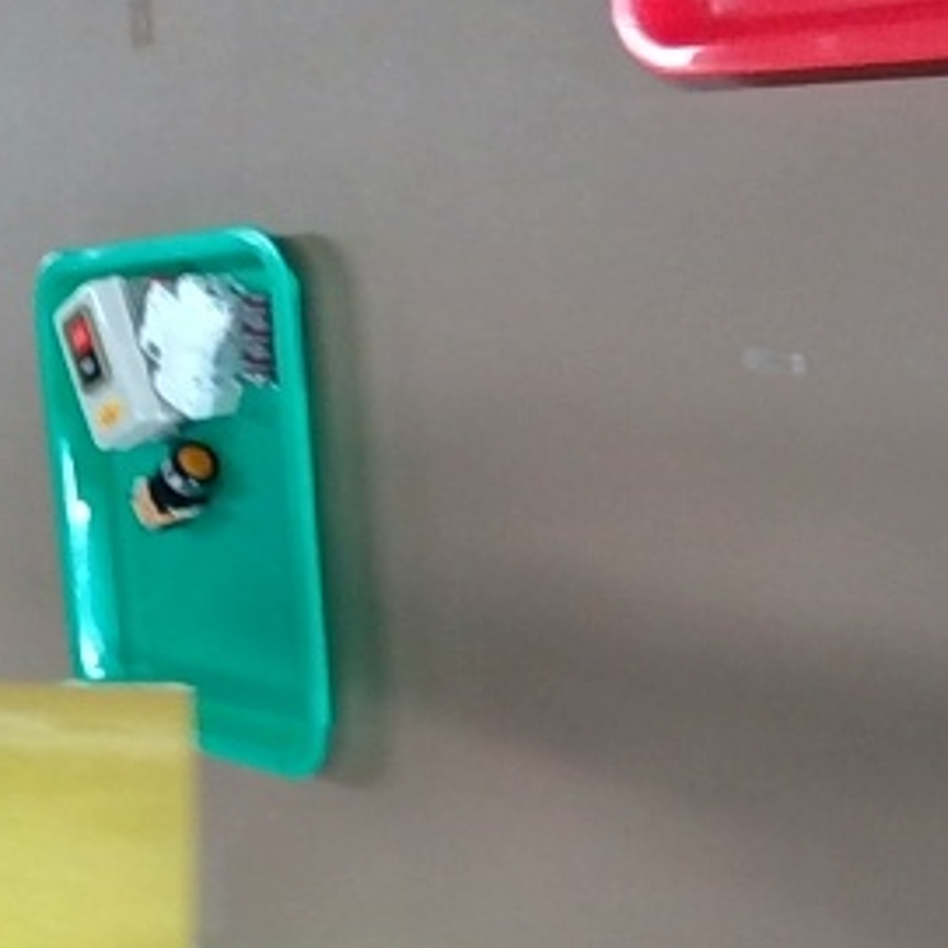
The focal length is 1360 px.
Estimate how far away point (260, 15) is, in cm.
77.0
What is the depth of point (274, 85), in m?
0.775
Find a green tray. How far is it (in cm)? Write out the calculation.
Location: (215, 606)
Edge pixels: (160, 239), (214, 754)
Span in pixels = sqrt((214 - 160)^2 + (754 - 239)^2) = 518 px
Physical span: about 34.0 cm
Distance = focal length * physical span / span in pixels = 1360 * 34.0 / 518 = 89.3 cm
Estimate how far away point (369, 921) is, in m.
0.868
